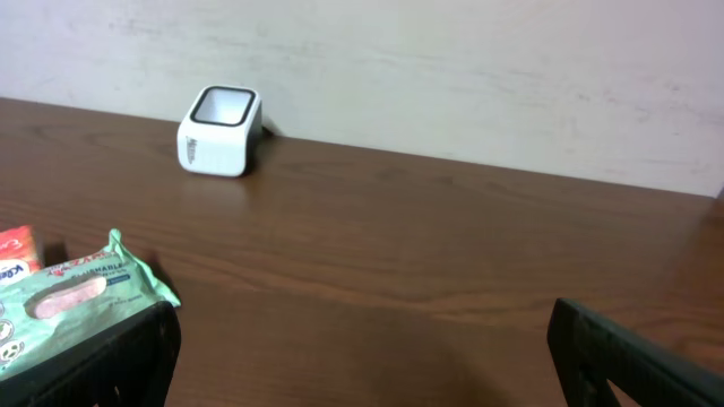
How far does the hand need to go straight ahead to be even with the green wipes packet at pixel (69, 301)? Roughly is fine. roughly 12 cm
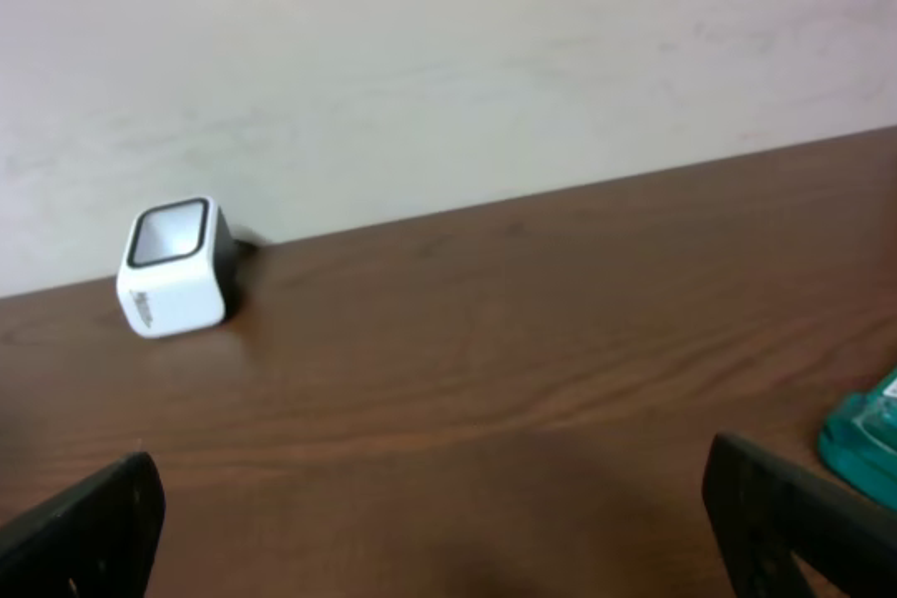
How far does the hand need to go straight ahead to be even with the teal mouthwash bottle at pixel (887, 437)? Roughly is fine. roughly 12 cm
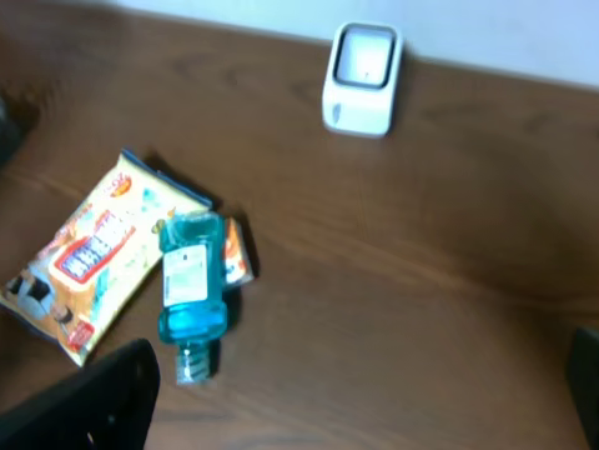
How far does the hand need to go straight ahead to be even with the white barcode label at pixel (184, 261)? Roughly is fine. roughly 29 cm
